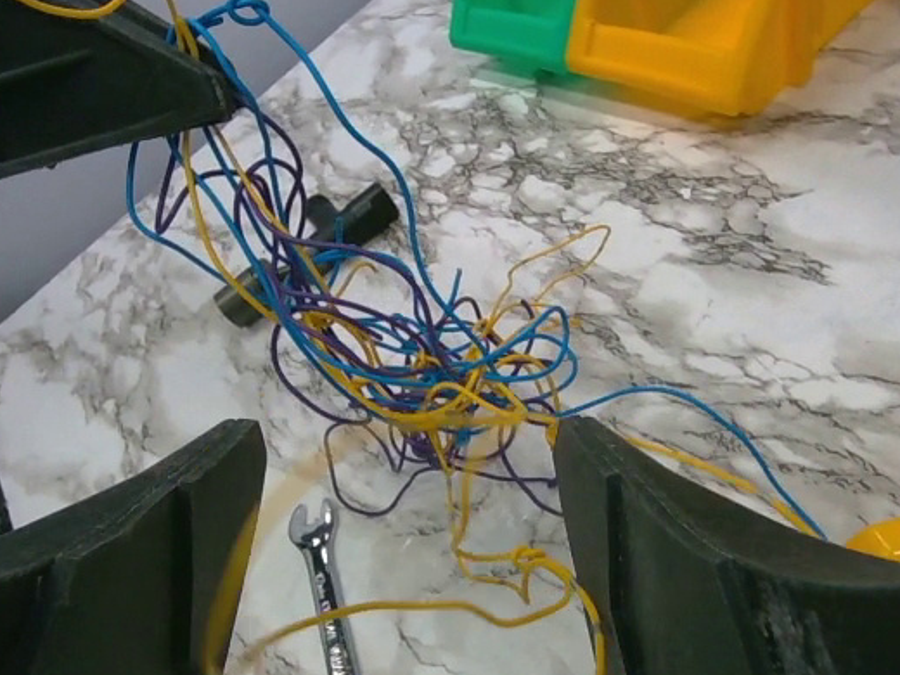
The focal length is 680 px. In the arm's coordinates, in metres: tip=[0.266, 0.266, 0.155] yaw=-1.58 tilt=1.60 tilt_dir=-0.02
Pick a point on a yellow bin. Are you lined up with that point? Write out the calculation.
Yellow bin: at (705, 16)
Going straight down, the gripper lands at: (574, 637)
Offset right in the picture ~ 0.143 m
Offset up in the picture ~ 0.355 m
Picture right, in the arm's axes = (cos(yaw), sin(yaw)) = (cos(-1.58), sin(-1.58)) = (-0.009, -1.000)
Picture up, in the arm's axes = (-sin(yaw), cos(yaw)) = (1.000, -0.009)
Move = offset right * picture right + offset up * picture up = 0.143 * (-0.009, -1.000) + 0.355 * (1.000, -0.009) = (0.354, -0.146) m
Goal = tip + move = (0.266, 0.266) + (0.354, -0.146) = (0.620, 0.120) m
Length of the move = sqrt(0.354**2 + (-0.146)**2) = 0.383 m
Lined up (within 0.02 m)? 0.383 >= 0.02, so no
